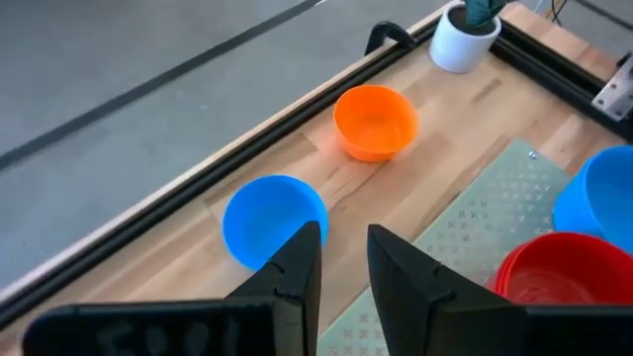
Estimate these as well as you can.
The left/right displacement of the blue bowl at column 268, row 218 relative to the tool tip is seventy-six millimetres to the left.
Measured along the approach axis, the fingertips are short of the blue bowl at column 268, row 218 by two hundred seventy-five millimetres.
